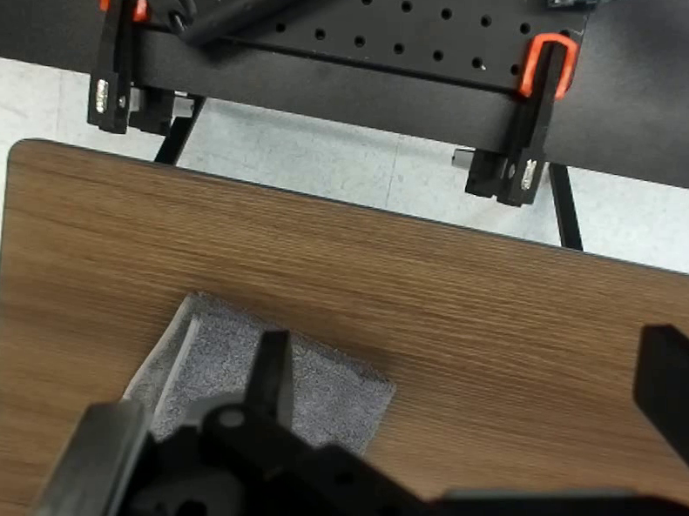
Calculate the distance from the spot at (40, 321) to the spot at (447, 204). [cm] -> 81.3 centimeters
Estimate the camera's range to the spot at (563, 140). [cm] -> 43.1 centimeters
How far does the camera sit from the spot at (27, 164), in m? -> 0.476 meters
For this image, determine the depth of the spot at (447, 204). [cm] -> 117.9 centimeters
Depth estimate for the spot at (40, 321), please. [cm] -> 50.4 centimeters
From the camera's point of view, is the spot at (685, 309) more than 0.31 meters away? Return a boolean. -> true
